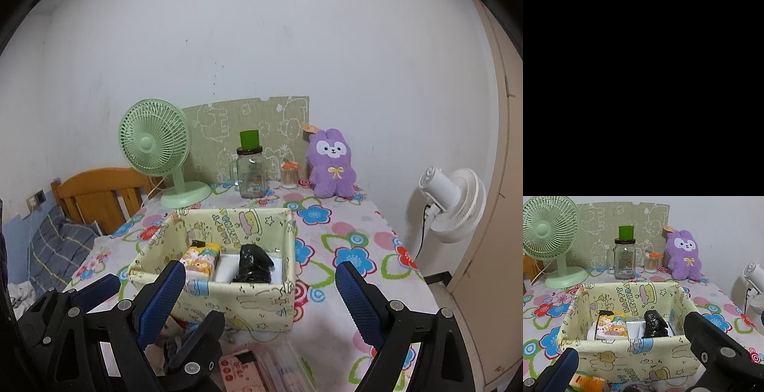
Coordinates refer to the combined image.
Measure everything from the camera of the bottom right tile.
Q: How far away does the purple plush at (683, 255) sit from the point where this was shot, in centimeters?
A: 56.0
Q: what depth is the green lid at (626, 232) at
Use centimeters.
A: 48.9
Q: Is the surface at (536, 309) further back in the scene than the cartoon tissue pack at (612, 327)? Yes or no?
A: yes
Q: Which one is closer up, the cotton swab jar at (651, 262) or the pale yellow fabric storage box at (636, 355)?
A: pale yellow fabric storage box
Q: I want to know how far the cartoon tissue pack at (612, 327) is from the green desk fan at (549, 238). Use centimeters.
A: 32.9
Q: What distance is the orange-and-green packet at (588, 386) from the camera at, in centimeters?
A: 15.3
